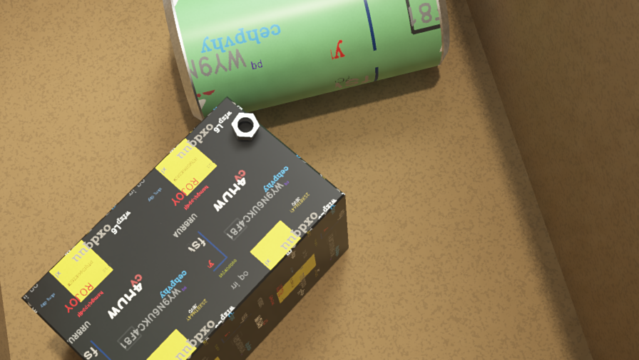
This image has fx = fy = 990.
(1) How far into the scene is the nut at <247, 118>, counting from the camera? Use inches.
Solution: 15.8 inches
(2) What is the distance between the camera and the box at <198, 251>? Use inches.
Solution: 15.2 inches
(3) What's the distance to the point at <373, 342> from the camera position? Use inches.
Solution: 17.4 inches
(4) Which of the point at <29, 120> or the point at <569, 218> is the shorter distance from the camera?
Solution: the point at <569, 218>
(5) i need the depth for the point at <123, 296>
Use inches.
Solution: 15.0 inches
